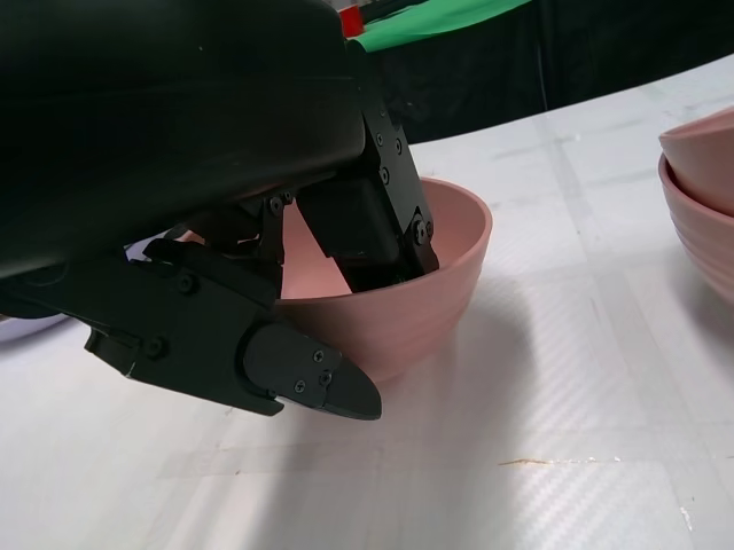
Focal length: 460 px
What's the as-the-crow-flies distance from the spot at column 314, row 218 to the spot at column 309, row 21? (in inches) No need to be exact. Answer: 2 in
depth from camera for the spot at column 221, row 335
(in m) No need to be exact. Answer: 0.09 m
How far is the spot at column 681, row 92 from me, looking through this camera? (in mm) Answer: 350 mm
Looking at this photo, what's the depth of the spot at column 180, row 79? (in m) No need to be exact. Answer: 0.06 m
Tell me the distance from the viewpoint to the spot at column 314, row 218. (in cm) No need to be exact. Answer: 12 cm
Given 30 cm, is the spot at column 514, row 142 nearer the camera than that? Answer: no
